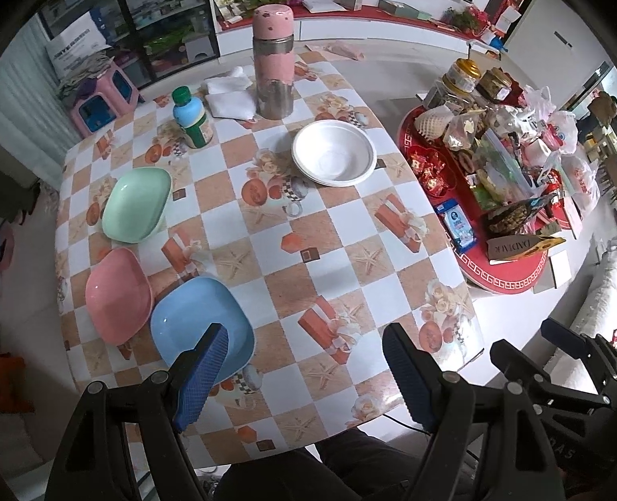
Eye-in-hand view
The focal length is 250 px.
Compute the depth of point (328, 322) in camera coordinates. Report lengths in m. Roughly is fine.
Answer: 0.33 metres
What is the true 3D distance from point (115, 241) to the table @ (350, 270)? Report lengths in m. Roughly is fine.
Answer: 0.40 metres
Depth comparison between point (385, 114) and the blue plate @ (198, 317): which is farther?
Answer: point (385, 114)
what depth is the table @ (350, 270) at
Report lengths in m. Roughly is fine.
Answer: 0.35 metres
